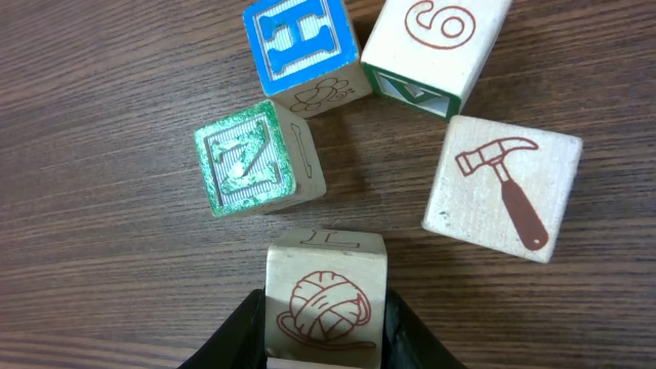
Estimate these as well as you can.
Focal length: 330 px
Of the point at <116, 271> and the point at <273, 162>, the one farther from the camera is the point at <116, 271>.
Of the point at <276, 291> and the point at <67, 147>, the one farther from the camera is the point at <67, 147>.
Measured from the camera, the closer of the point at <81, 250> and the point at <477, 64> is the point at <477, 64>.
